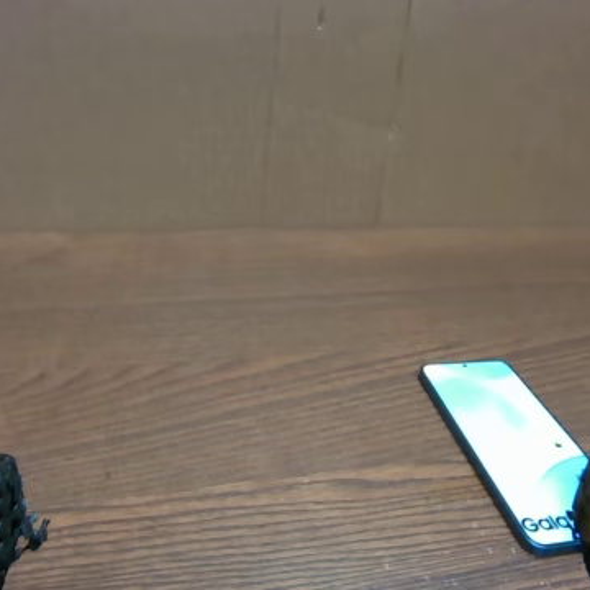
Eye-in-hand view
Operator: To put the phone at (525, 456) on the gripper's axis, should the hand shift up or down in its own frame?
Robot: down
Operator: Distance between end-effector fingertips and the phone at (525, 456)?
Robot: 288 millimetres
